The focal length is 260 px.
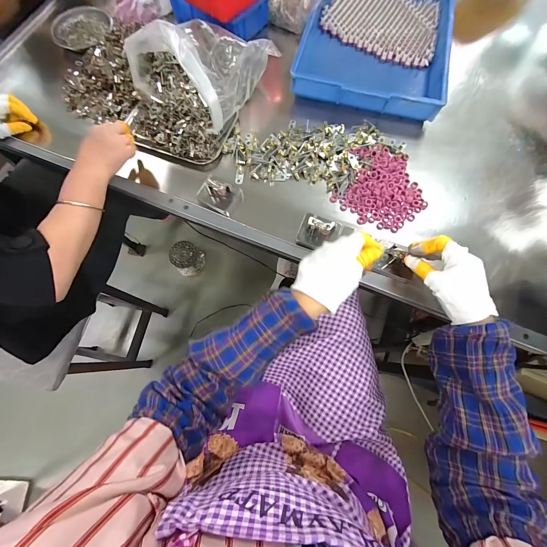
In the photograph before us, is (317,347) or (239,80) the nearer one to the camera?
(317,347)

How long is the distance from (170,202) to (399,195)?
0.41 meters

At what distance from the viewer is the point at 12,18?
2.137ft

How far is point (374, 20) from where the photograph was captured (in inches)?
22.92

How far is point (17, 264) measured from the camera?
33.2 cm

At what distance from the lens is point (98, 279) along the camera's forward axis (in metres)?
0.65

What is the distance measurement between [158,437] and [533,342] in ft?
1.73

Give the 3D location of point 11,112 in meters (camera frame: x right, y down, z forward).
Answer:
(-0.500, -0.307, 0.502)

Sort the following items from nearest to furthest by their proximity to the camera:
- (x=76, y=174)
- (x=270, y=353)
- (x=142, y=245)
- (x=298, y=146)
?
(x=270, y=353)
(x=76, y=174)
(x=298, y=146)
(x=142, y=245)

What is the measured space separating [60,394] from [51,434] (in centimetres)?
16.3

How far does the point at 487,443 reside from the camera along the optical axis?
287mm

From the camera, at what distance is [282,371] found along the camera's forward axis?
46.8 cm

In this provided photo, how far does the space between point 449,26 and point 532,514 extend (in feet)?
2.64

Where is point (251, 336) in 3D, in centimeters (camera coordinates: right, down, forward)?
(-2.6, 7.4, 31.0)

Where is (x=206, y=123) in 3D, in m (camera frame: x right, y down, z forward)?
(-0.128, -0.287, 0.501)

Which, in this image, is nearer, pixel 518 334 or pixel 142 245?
pixel 518 334

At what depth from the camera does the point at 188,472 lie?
0.39 metres

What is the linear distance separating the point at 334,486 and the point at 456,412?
0.595ft

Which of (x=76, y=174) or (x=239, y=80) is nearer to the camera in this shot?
(x=76, y=174)

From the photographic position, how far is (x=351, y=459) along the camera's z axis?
396 mm

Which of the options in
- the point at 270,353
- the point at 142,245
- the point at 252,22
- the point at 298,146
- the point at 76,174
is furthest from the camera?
the point at 142,245

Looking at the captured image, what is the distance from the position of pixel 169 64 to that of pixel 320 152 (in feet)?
1.19

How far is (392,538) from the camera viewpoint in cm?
36.7
